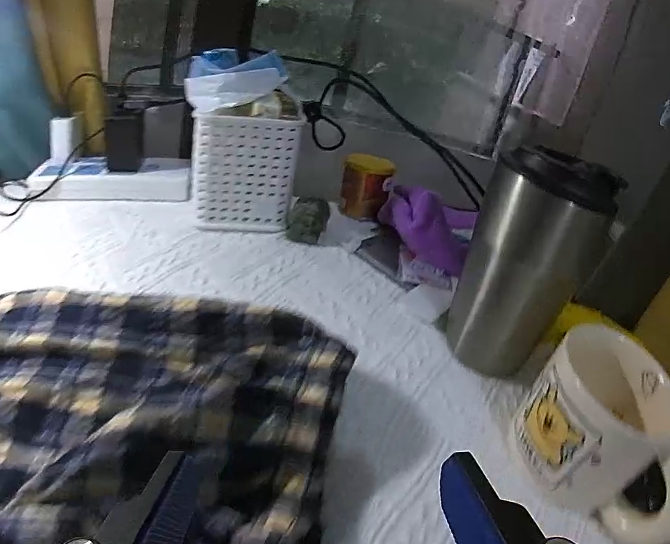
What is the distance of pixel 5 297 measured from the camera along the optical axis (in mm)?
252

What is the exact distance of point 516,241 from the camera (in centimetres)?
26.5

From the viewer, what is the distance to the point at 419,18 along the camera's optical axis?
18.39 inches

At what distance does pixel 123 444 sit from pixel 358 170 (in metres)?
0.366

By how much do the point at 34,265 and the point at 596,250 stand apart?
41.6cm

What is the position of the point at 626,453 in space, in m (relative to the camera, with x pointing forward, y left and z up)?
(0.187, -0.157, -0.088)

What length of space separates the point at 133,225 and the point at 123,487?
0.948 feet

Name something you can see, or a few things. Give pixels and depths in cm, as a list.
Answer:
- white basket (243, 169): 38.3 cm
- steel tumbler (525, 263): 26.6 cm
- white mug (598, 415): 19.3 cm

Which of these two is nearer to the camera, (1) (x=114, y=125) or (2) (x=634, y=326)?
(1) (x=114, y=125)

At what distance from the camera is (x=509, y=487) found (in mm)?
227

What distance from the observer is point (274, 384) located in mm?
216

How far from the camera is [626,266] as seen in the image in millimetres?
536

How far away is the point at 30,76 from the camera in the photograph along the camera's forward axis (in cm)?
36.2

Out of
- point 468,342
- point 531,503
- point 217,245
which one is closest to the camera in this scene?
point 531,503

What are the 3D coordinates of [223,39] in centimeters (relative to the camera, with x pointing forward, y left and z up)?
(43.6, 11.6, 26.0)

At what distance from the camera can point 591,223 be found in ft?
0.785

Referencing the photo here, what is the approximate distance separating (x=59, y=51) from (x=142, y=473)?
44.0 cm

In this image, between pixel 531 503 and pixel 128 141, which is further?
pixel 128 141
